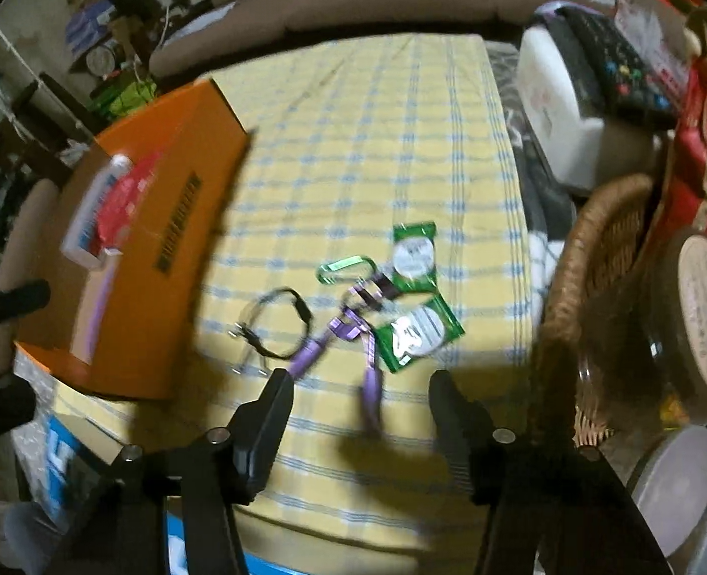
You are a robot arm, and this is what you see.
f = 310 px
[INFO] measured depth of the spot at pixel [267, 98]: 35.8cm
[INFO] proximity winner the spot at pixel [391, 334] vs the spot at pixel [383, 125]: the spot at pixel [391, 334]
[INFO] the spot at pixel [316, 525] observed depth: 16.9cm
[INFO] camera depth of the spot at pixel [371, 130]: 28.8cm
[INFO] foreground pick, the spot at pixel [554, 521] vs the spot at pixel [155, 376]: the spot at pixel [554, 521]
